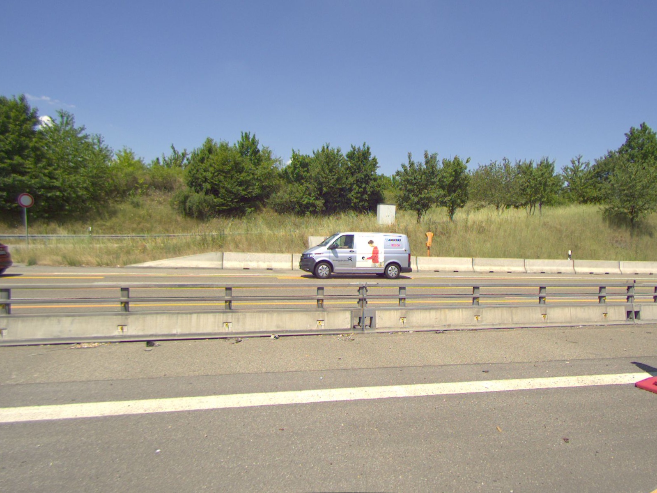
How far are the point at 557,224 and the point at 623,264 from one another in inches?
255

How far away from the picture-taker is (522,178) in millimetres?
35769

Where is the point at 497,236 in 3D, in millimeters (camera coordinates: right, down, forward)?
(12187, -701, 28554)

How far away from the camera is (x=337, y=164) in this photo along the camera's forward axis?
4360 cm

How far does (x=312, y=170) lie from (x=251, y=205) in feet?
24.0

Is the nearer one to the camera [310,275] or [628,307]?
[628,307]

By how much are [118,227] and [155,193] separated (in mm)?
6126

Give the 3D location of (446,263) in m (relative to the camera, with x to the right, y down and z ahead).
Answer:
(6.83, 0.97, 22.98)

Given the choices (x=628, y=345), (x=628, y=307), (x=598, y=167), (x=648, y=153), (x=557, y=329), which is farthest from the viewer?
(x=598, y=167)

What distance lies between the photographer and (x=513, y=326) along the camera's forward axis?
293 inches

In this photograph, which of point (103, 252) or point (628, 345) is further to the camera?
point (103, 252)

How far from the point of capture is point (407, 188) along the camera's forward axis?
3083 centimetres

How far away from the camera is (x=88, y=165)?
111 feet

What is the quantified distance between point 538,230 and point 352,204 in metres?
21.1

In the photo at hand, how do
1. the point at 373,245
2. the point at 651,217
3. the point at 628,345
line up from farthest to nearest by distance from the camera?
1. the point at 651,217
2. the point at 373,245
3. the point at 628,345

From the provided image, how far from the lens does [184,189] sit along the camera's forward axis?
125 feet

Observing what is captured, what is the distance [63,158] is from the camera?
37.8 metres

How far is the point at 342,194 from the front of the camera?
45780 mm

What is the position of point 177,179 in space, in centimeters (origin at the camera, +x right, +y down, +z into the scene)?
(-1527, -650, 4195)

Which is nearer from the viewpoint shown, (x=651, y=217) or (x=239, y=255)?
(x=239, y=255)

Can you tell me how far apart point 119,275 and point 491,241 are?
74.3ft

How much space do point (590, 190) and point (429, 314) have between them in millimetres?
43152

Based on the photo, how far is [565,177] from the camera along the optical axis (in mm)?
41087
